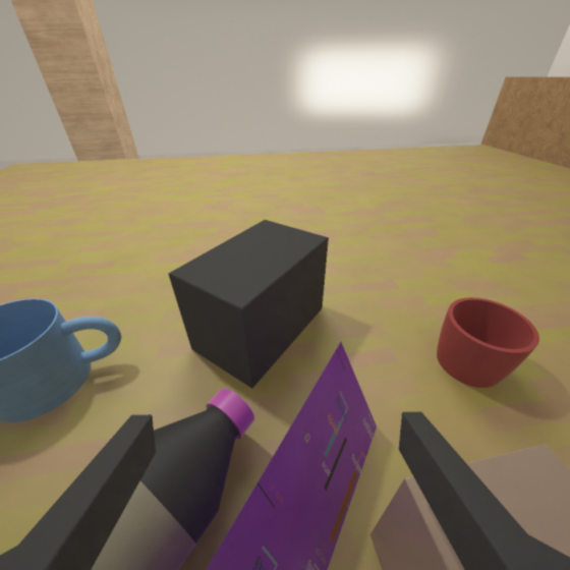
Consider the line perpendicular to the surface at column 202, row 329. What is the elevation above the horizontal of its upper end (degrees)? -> 0 degrees
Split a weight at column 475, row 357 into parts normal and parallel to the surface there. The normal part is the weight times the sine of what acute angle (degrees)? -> 4 degrees
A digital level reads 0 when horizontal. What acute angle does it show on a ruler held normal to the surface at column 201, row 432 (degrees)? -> 61 degrees
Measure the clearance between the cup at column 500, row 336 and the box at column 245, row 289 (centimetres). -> 11.0 cm
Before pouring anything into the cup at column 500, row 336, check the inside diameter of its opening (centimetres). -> 5.4 cm
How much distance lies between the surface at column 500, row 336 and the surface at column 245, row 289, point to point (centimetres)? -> 22.0 cm
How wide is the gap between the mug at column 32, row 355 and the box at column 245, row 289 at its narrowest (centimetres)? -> 5.1 cm
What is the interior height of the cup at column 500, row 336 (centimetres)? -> 4.1 cm
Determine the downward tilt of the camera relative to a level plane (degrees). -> 37 degrees
